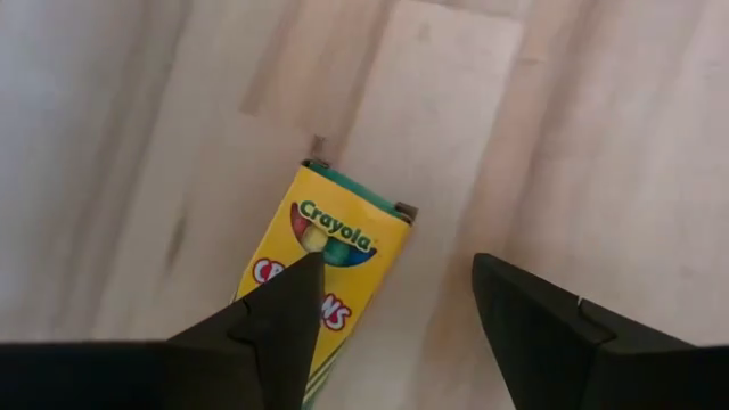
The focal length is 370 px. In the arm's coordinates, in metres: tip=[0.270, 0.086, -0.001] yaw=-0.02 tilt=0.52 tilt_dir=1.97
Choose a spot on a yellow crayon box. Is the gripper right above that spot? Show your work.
Yellow crayon box: pixel (332, 244)
Spot straight below the gripper: (405, 271)
Gap right in the picture ~ -0.018 m
Gap up in the picture ~ 0.009 m
Picture right, in the arm's axes = (cos(yaw), sin(yaw)) = (cos(-0.02), sin(-0.02)) = (1.000, -0.020)
Picture up, in the arm's axes = (-sin(yaw), cos(yaw)) = (0.020, 1.000)
Move = gap right * picture right + gap up * picture up = -0.018 * (1.000, -0.020) + 0.009 * (0.020, 1.000) = (-0.018, 0.009) m
Target = tip + move = (0.270, 0.086) + (-0.018, 0.009) = (0.252, 0.095) m
Distance to move = sqrt((-0.018)**2 + 0.009**2) = 0.02012 m
Lined up (within 0.02 m)? 0.02012 >= 0.02, so no
